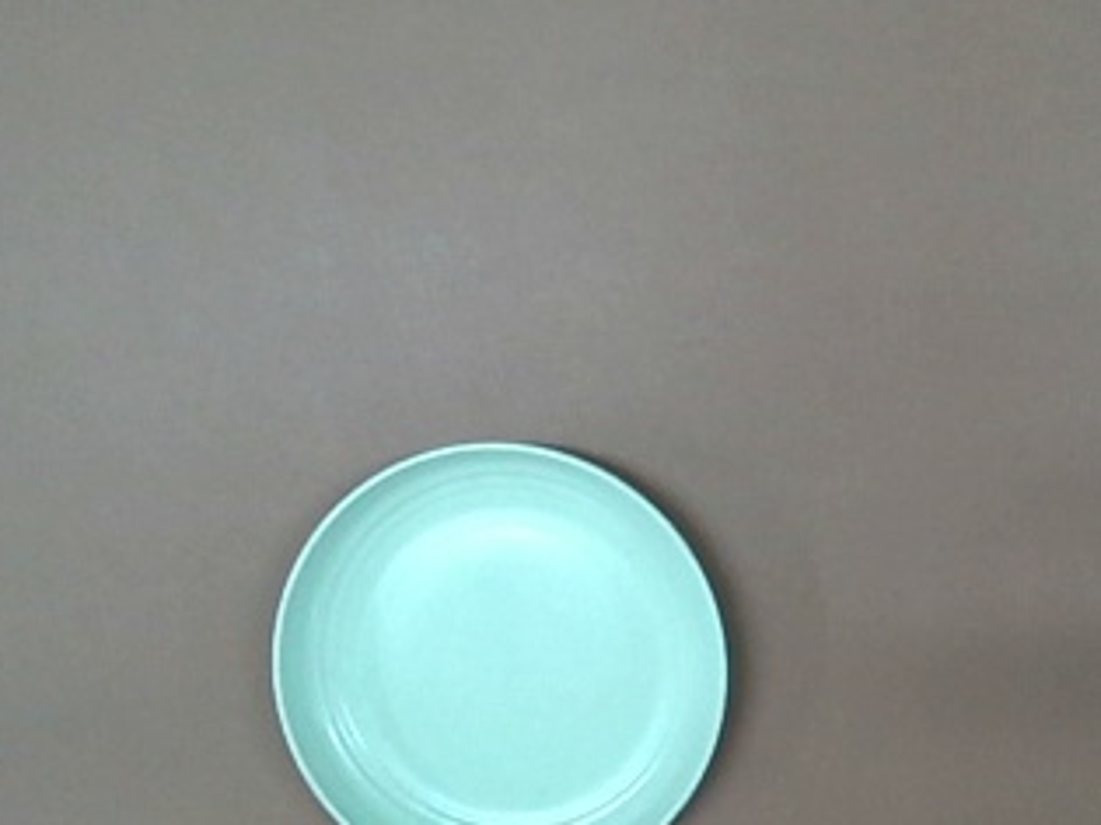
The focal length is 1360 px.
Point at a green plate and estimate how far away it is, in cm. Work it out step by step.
Pixel: (501, 658)
Edge pixels: (274, 667), (725, 667)
Apparent size = 725 - 274 = 451 px
Physical size ≈ 19.8 cm
Depth = focal length · physical size / apparent size = 1360 · 19.8 / 451 = 59.7 cm
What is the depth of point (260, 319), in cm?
60.2
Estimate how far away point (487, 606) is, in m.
0.60
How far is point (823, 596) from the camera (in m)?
0.60
